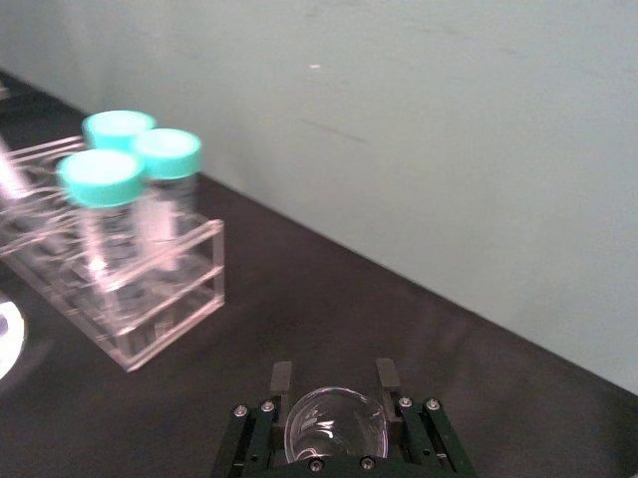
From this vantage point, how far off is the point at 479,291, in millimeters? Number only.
301

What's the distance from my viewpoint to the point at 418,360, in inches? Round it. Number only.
10

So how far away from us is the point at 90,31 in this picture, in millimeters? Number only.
422

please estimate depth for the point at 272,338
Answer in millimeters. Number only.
257

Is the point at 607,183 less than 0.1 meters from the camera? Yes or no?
No.

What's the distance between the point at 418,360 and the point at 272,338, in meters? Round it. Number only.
0.10

